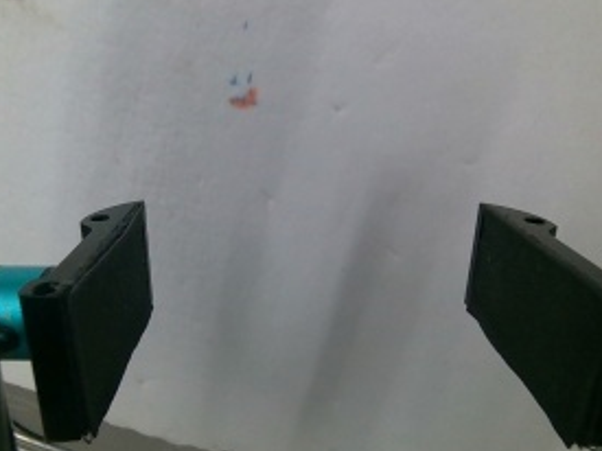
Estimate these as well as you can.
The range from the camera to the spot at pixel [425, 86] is 14cm.
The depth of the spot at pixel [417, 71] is 14cm.
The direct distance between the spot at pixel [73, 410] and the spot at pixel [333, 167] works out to 11cm.
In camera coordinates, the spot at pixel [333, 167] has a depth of 15cm.
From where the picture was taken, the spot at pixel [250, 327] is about 17cm away.
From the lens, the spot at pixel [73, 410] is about 7cm away.
